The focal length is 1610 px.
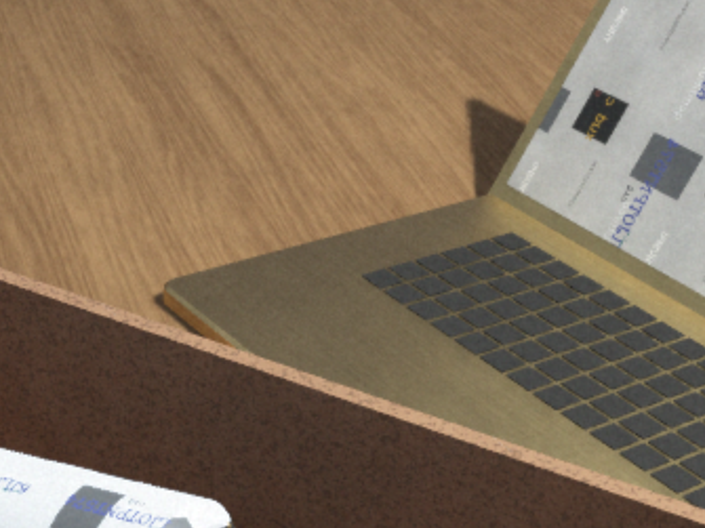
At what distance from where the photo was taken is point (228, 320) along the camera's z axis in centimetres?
82.1

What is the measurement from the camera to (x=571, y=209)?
3.113 feet

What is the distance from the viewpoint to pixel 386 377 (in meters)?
0.790

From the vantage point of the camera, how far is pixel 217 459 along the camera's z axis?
23.78 inches

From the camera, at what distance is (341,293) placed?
86.0 cm

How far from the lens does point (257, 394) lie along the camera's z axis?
58.3cm

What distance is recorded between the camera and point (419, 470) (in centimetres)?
56.6

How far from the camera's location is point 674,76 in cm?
92.8
